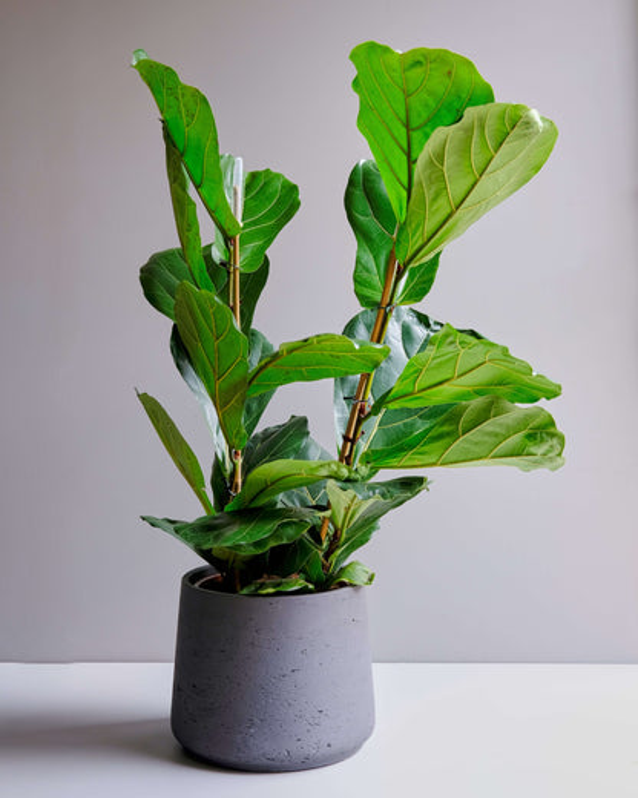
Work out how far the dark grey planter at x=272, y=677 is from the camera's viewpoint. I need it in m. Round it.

approx. 1.6 meters

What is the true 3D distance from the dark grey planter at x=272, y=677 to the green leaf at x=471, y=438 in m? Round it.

approx. 0.4 meters

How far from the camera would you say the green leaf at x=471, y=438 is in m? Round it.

approx. 1.6 meters

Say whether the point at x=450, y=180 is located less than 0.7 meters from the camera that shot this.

no

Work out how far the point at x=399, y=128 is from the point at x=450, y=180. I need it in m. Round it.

approx. 0.1 meters

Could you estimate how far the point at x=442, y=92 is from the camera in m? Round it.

approx. 1.5 meters

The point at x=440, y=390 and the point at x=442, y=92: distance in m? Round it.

approx. 0.3 meters

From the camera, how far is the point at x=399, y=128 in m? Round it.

approx. 1.5 meters

